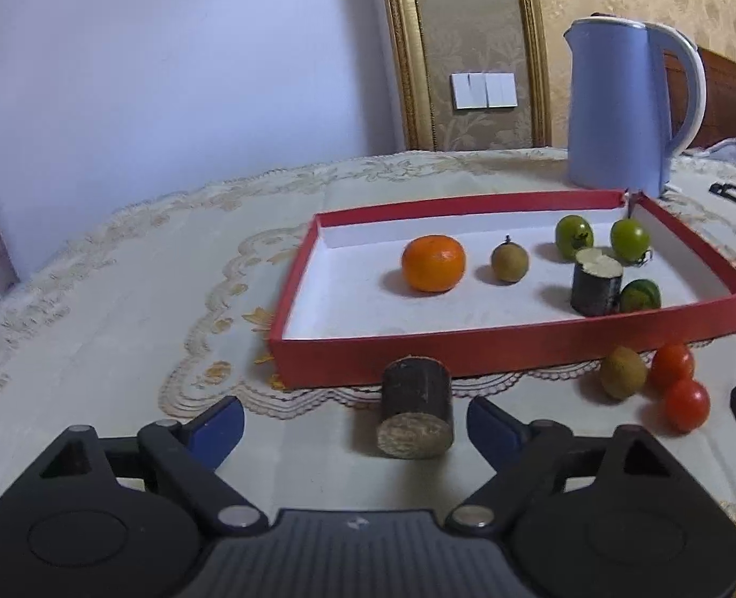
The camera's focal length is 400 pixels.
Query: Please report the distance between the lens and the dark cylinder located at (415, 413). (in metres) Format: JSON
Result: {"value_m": 0.143}
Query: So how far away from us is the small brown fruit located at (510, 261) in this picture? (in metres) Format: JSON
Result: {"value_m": 0.265}
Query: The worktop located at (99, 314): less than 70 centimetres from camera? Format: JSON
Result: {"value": true}
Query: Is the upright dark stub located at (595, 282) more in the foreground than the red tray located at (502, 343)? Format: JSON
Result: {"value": false}
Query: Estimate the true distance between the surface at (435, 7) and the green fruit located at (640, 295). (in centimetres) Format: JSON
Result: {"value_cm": 86.3}
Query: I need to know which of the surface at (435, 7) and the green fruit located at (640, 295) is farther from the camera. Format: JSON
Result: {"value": "surface at (435, 7)"}
